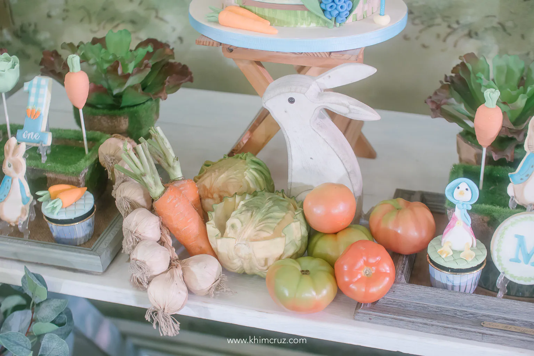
Input: Give me the longest visible dimension of the carrot with green stem seen at (168, 201). No need to be exact.
Output: 179 mm
Input: The potted plant container seen at (121, 81) length? No need to be exact.
Output: 233 mm
Input: Say the depth of the potted plant container seen at (121, 81). No need to be exact.
Output: 1171 mm
